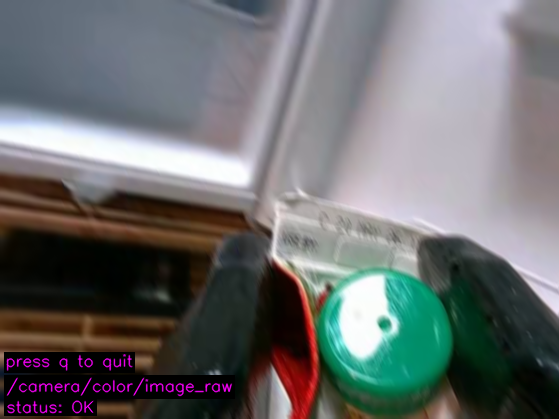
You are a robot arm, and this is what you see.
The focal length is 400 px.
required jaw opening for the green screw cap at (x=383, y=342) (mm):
25
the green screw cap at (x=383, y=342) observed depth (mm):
76
